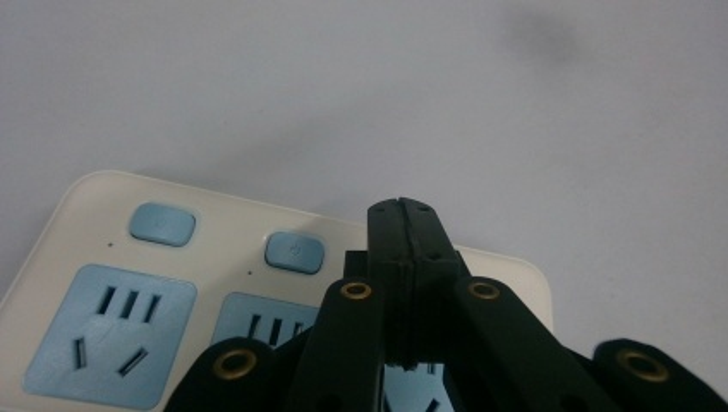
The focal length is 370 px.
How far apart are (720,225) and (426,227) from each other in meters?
0.21

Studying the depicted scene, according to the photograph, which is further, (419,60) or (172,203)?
(419,60)

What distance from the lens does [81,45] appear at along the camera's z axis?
0.18 meters

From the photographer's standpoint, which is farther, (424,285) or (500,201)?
(500,201)

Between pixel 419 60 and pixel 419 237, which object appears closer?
pixel 419 237

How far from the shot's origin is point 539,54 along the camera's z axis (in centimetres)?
23.1

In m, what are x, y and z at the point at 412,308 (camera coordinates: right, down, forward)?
(0.010, 0.022, 0.080)

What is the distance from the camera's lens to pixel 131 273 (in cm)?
11.0

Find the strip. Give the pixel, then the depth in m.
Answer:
(110, 284), 0.108 m

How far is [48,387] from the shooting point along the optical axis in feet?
0.32

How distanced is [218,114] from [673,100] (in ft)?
0.90

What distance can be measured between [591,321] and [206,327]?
15.8 centimetres

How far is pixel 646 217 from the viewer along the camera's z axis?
19.4 centimetres

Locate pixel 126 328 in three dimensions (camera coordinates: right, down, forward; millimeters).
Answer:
(-67, 35, 104)

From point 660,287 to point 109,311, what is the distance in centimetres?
22.8

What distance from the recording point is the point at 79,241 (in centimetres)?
11.1

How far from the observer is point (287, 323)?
114 mm

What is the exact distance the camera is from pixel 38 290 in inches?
4.10
